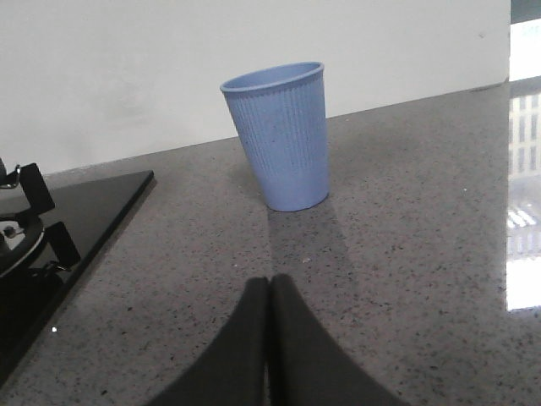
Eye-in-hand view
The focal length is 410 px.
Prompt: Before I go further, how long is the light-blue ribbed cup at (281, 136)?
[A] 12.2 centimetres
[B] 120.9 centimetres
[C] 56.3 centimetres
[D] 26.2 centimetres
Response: A

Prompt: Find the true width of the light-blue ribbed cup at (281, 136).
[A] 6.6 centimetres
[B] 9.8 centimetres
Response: A

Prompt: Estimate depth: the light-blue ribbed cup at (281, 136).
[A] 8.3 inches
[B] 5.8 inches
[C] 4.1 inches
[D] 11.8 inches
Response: D

